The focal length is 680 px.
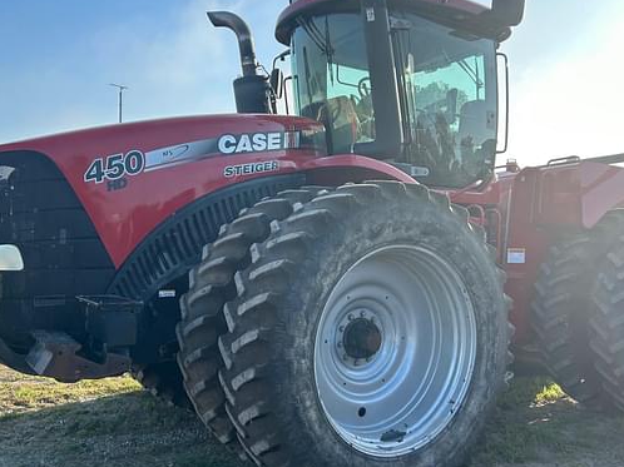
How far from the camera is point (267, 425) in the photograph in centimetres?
292

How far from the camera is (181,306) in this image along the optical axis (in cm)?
330

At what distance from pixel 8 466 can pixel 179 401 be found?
3.62 ft

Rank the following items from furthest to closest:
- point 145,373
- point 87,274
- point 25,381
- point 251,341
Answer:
point 25,381
point 145,373
point 87,274
point 251,341

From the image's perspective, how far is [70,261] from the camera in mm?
3464

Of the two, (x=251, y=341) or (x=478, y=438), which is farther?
(x=478, y=438)

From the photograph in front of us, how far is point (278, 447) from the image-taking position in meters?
2.94

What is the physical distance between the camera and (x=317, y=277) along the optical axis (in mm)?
3087

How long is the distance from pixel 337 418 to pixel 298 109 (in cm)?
239

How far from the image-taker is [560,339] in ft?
15.4

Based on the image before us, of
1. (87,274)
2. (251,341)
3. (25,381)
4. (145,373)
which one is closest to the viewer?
(251,341)

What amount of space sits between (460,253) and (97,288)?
6.38 feet

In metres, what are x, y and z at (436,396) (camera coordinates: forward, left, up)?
(3.77, -0.70, -0.91)

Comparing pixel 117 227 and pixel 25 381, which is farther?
pixel 25 381

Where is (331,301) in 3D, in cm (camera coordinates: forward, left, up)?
(343, -10, -34)

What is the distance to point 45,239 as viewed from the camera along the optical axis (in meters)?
3.45

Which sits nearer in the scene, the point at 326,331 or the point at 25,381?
the point at 326,331

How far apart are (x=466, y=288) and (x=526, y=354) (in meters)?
1.70

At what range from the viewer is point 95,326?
328 centimetres

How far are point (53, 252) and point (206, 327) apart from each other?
3.07 ft

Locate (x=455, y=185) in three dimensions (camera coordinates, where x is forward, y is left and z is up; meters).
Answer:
(5.13, -1.09, 0.36)

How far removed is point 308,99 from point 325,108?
209 millimetres

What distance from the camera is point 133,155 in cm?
358
